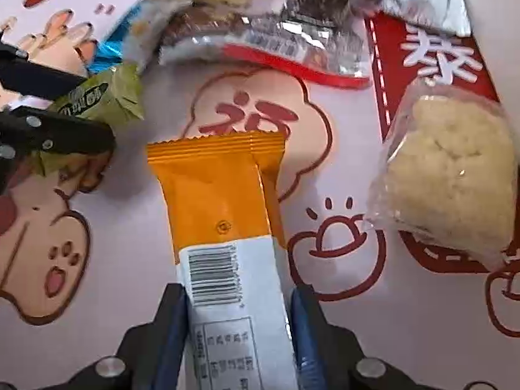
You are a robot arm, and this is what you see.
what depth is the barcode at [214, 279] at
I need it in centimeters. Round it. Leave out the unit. 11
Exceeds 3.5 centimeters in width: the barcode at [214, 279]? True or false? False
